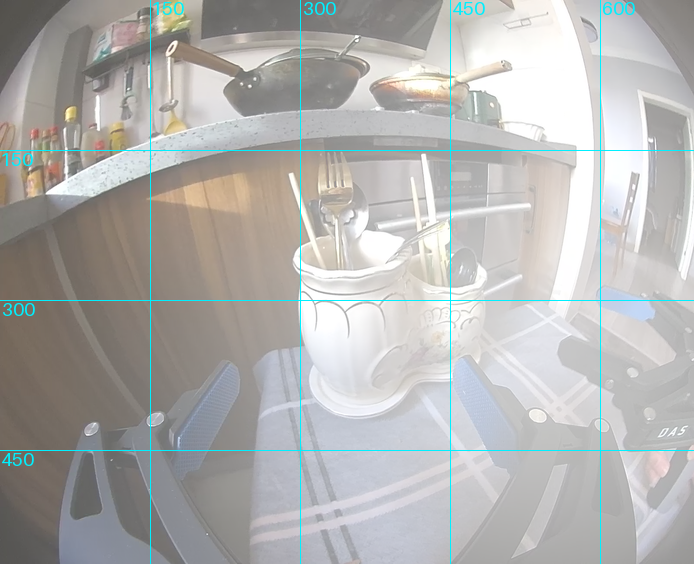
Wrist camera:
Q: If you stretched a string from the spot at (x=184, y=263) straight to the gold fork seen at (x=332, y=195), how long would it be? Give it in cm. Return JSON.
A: {"estimate_cm": 27.2}
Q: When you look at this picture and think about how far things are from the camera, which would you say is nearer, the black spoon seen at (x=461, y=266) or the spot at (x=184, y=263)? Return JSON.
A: {"estimate": "black spoon seen at (x=461, y=266)"}
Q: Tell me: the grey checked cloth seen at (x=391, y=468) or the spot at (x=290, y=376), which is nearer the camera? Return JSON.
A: {"estimate": "grey checked cloth seen at (x=391, y=468)"}
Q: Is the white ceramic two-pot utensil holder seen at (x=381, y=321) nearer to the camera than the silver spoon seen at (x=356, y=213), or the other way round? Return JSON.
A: {"estimate": "white ceramic two-pot utensil holder"}
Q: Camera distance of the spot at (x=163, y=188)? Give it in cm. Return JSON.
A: {"estimate_cm": 28.8}
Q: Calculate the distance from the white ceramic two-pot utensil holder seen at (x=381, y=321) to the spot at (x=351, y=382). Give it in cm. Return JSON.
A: {"estimate_cm": 6.0}
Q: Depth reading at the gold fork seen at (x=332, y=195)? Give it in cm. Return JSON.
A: {"estimate_cm": 20.4}
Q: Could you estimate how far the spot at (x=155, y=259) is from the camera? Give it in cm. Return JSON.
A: {"estimate_cm": 31.9}
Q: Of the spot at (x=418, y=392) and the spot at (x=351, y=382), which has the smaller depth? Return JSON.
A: {"estimate": "spot at (x=351, y=382)"}
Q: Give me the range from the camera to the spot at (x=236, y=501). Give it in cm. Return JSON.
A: {"estimate_cm": 46.5}
